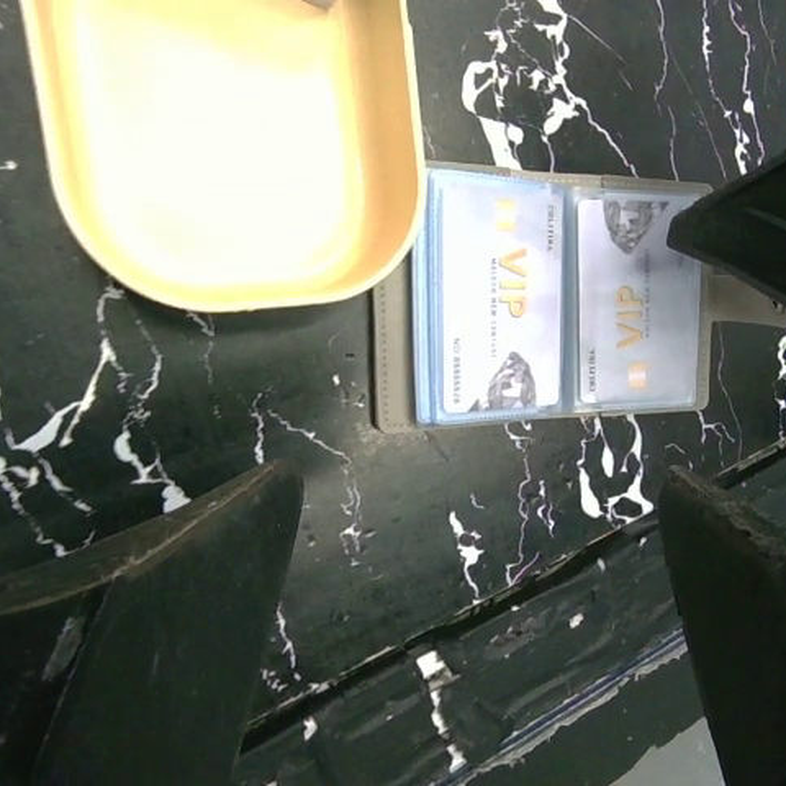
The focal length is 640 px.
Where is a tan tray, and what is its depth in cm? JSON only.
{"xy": [231, 140], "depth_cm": 21.1}
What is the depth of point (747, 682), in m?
0.10
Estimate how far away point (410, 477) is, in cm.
25.8
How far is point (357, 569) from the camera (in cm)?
25.3
